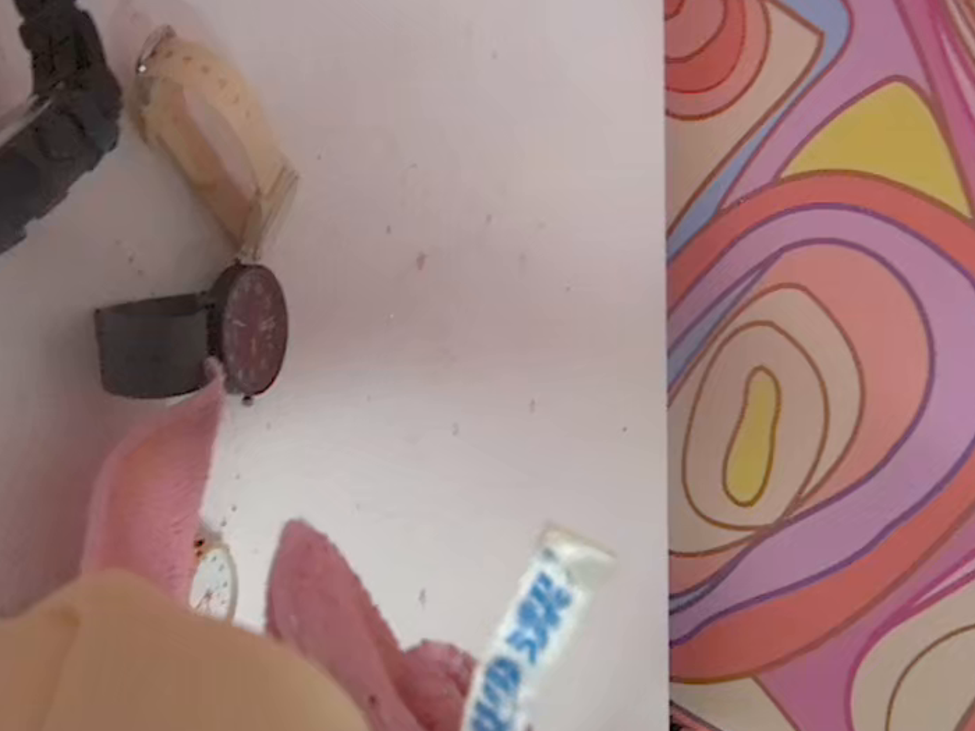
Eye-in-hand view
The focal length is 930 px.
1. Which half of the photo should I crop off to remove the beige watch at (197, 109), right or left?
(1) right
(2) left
2
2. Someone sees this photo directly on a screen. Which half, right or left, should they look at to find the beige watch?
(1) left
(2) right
1
